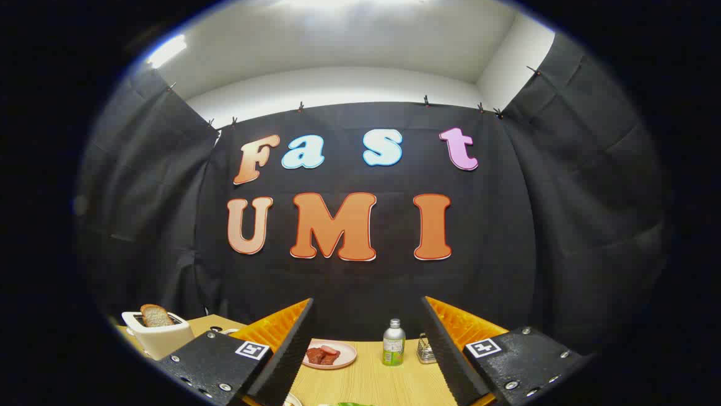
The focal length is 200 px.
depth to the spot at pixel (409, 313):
68.6 cm
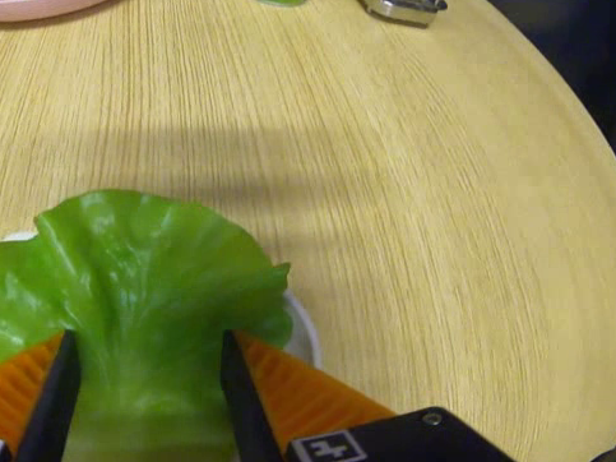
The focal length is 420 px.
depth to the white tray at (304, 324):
16.7 cm
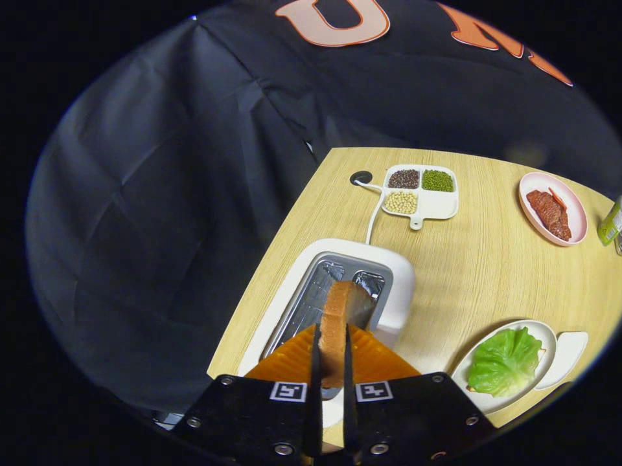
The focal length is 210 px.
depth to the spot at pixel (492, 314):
21.0 cm
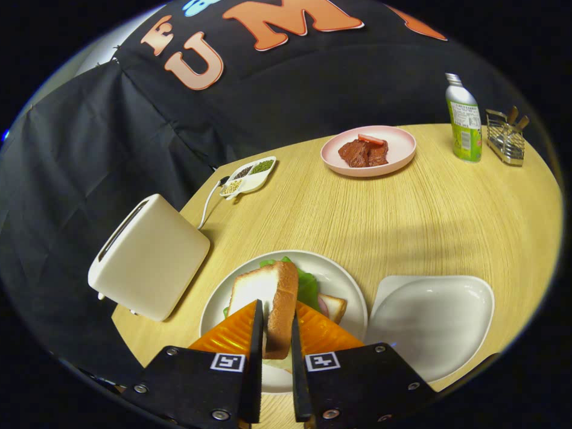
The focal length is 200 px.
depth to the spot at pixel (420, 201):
24.1 cm
